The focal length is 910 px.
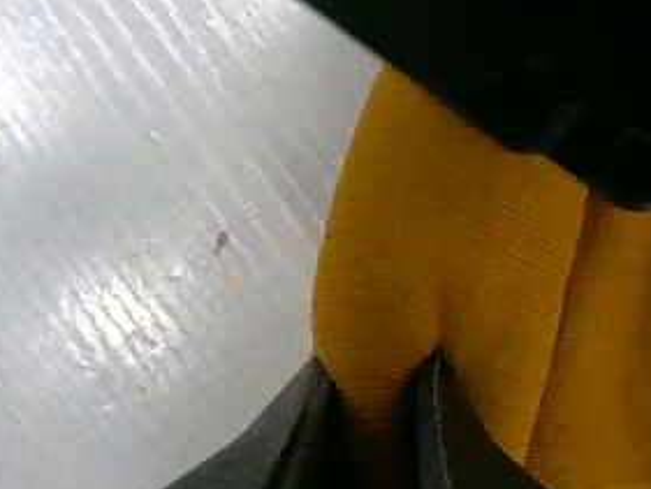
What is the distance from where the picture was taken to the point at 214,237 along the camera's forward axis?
16.5 centimetres

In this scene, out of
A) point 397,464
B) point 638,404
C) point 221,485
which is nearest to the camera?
point 221,485

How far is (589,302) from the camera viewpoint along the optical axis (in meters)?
0.155

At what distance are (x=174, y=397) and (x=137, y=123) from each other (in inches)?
1.93

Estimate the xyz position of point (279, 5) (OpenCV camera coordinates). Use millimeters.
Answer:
(-8, -41, 161)

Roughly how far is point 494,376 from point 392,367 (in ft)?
0.062

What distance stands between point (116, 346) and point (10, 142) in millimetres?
41

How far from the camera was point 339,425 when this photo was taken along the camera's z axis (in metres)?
0.133

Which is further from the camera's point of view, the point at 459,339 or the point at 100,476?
the point at 100,476

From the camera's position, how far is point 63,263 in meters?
0.168

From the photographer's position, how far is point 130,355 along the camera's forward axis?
0.547ft

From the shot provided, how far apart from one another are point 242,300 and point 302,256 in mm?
14

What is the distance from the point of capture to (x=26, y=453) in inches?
6.62

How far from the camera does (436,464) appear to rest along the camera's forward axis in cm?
9.8

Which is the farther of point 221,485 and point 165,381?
point 165,381

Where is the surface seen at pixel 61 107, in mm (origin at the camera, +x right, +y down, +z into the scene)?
(-46, -24, 167)

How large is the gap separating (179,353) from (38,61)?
0.057 meters

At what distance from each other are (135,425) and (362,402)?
0.051 meters

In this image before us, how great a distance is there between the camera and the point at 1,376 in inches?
6.64

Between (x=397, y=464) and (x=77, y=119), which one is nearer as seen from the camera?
(x=397, y=464)

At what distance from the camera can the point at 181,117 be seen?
0.536ft

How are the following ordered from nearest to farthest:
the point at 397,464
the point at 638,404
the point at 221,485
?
the point at 221,485, the point at 397,464, the point at 638,404

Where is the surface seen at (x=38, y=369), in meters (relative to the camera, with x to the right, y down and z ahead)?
(-0.051, 0.023, 0.168)
